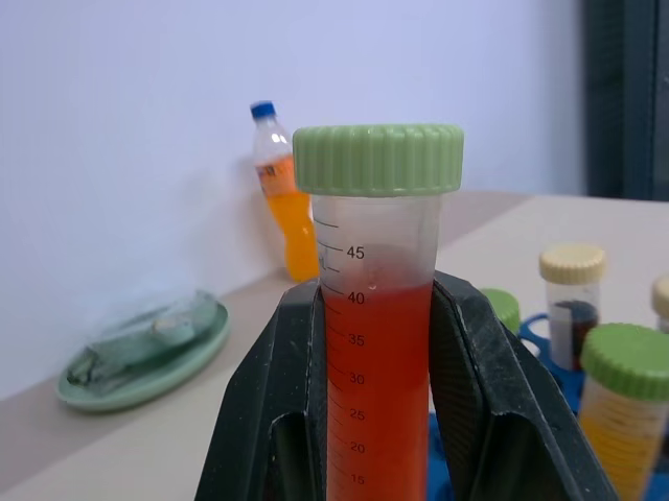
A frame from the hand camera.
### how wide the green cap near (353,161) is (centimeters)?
1.2 cm

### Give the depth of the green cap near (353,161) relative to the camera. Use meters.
0.070 m

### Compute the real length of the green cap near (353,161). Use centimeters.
3.0 cm

